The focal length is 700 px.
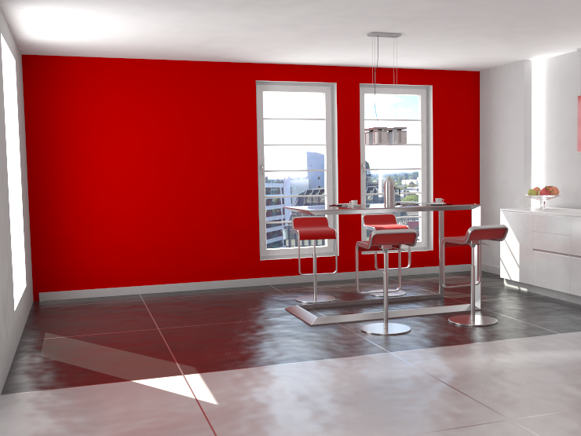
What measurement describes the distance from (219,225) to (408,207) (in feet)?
8.73

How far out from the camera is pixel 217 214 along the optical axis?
807 cm

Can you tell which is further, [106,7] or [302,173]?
[302,173]

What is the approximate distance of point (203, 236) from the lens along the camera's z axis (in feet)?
26.4

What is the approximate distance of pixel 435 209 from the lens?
6357 millimetres

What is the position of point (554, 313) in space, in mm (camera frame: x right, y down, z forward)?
(2425, 872, 6290)

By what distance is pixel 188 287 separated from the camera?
8010 mm

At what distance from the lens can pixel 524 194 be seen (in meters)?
8.17

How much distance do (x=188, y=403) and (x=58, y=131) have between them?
443 centimetres

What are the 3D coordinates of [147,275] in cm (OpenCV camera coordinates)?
(-161, 64, 788)

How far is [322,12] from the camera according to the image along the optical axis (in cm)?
561

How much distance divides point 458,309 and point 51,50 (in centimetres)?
480

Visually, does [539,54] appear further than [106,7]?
Yes

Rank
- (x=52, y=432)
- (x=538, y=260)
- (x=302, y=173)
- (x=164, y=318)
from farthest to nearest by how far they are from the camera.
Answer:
(x=302, y=173)
(x=538, y=260)
(x=164, y=318)
(x=52, y=432)

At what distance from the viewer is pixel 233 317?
6441 millimetres

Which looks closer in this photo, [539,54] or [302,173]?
[539,54]

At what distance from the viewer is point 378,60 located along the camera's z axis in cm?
805

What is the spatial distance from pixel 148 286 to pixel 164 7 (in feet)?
11.5

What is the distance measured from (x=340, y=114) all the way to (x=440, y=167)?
5.00 feet

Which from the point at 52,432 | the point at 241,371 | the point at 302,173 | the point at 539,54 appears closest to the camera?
the point at 52,432

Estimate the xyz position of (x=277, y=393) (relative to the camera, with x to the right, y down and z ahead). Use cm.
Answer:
(-8, 106, 417)

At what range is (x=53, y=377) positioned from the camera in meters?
4.66

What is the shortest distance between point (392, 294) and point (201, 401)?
3671 millimetres
